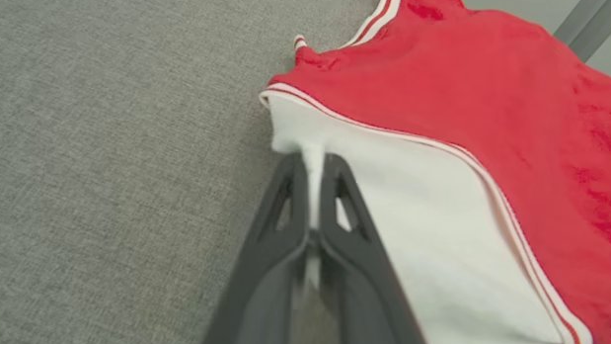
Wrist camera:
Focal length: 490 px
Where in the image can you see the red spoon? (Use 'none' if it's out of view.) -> none
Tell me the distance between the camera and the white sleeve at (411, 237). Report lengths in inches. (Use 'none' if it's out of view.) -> approx. 6 inches
